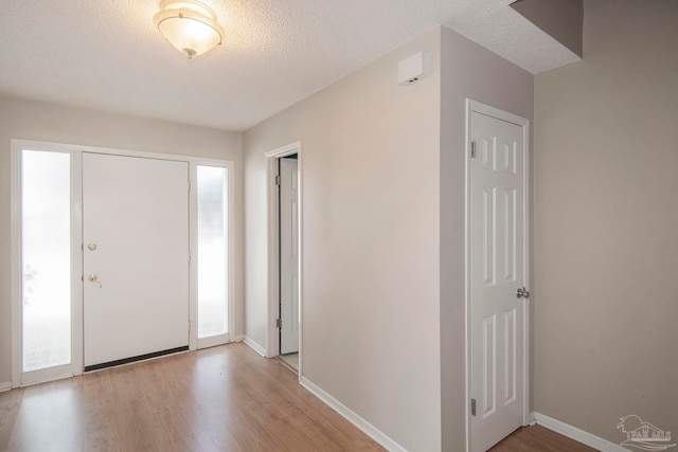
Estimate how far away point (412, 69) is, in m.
1.949
